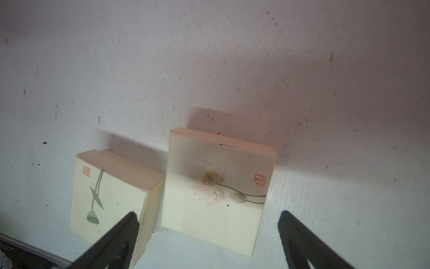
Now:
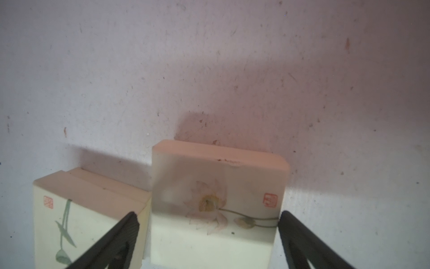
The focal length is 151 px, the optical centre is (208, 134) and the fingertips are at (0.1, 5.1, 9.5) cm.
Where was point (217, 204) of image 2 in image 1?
[217, 180]
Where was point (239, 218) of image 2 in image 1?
[234, 193]
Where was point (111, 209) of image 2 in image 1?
[134, 180]
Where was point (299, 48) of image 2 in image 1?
[290, 59]
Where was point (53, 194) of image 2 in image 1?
[91, 165]
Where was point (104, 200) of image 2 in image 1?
[127, 173]
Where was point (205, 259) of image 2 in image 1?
[204, 223]
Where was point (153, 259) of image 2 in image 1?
[163, 222]
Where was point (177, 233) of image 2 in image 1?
[184, 200]
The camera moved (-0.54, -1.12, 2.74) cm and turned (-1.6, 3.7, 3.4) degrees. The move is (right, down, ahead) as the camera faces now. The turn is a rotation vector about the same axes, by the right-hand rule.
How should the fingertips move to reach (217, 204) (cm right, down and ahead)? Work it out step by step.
Match in image 1: (217, 180)
Lens distortion: small
Corrected for the turn = (217, 180) rotated by (1.6, -3.7, -3.4) degrees = (210, 175)
Disparity in y = 175 − 204 = -29 px
Pixels from centre = 175 − 134 = 41 px
Depth = (focal length × move down − pixels from centre × move ahead) / disparity = (151 × (-1.12) − 41 × 2.74) / (-29) = (-169.12 − 112.34) / (-29) = -281.46 / (-29) = 9.7 cm
Right of the camera ≈ 0.6 cm
Down from the camera ≈ 4.2 cm
From the fingertips = (right, down, depth) − fingertips = (0.6, 4.2, 9.7) − (0.1, 5.1, 9.5) = (0.5, -0.9, 0.2) cm
If I closed now, would that point be between the fingertips? maybe
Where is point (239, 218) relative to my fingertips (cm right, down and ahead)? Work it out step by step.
Match in image 1: (234, 193)
Lens distortion: small
Corrected for the turn = (234, 193) rotated by (1.6, -3.7, -3.4) degrees = (227, 186)
Disparity in y = 186 − 218 = -32 px
Pixels from centre = 186 − 134 = 52 px
Depth = (focal length × move down − pixels from centre × move ahead) / disparity = (151 × (-1.12) − 52 × 2.74) / (-32) = (-169.12 − 142.48) / (-32) = -311.6 / (-32) = 9.7 cm
Right of the camera ≈ 2.0 cm
Down from the camera ≈ 5.1 cm
From the fingertips = (right, down, depth) − fingertips = (2.0, 5.1, 9.7) − (0.1, 5.1, 9.5) = (1.9, 0.0, 0.2) cm
If I closed now, would that point be between the fingertips? yes
